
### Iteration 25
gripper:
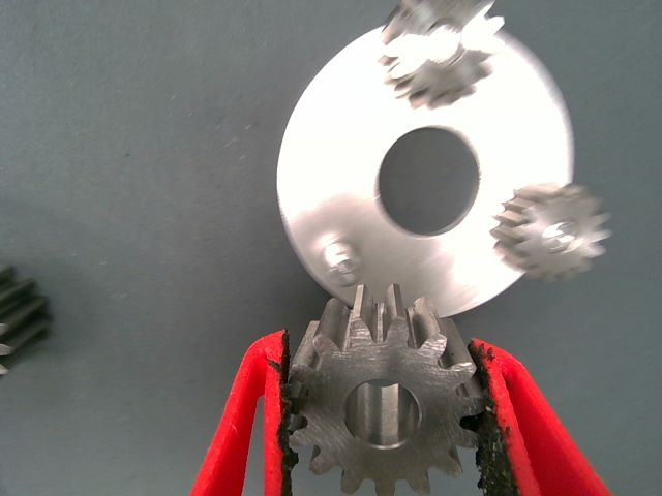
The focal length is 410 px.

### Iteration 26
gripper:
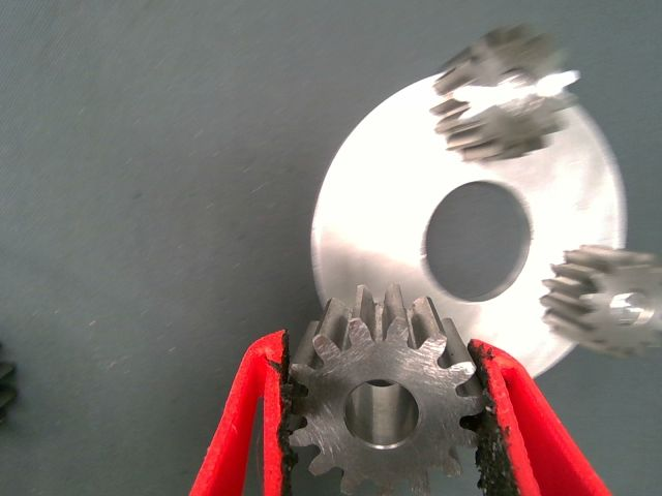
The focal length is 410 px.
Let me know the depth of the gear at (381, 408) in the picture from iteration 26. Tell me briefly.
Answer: 8.8 cm.
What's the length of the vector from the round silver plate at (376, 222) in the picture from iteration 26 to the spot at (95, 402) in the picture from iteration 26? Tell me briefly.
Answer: Straight line: 13.5 cm.

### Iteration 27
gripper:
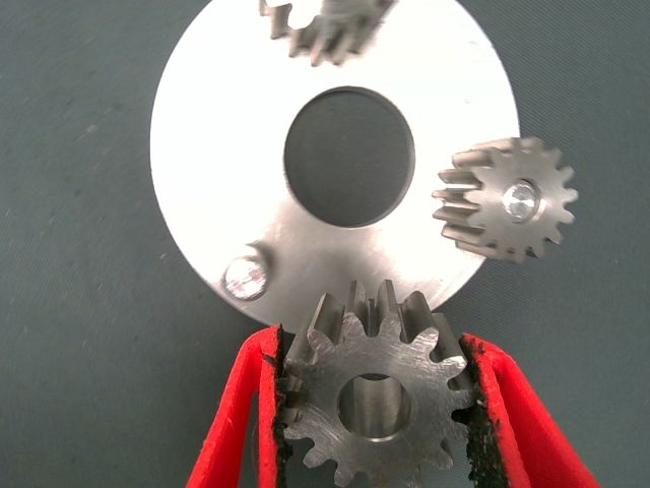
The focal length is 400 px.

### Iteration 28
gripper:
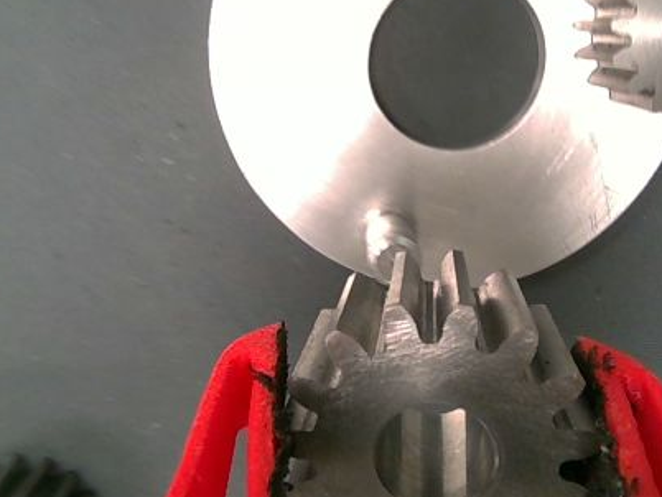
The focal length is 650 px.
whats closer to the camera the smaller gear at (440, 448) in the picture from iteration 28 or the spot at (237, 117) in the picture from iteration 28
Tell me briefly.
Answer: The closer one is the smaller gear at (440, 448) in the picture from iteration 28.
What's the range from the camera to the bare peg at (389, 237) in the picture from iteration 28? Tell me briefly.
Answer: Somewhere near 18.8 cm.
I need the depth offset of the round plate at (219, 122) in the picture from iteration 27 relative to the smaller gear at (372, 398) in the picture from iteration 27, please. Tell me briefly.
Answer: The gap is 4.9 cm.
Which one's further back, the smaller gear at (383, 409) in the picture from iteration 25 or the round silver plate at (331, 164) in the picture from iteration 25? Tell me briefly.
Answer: The more distant is the round silver plate.
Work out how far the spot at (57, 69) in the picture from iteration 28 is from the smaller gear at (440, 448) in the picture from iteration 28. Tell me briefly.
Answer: Looks like 15.8 cm.
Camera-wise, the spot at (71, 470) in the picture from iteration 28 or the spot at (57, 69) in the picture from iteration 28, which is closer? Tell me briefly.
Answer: The spot at (57, 69) in the picture from iteration 28 is closer.
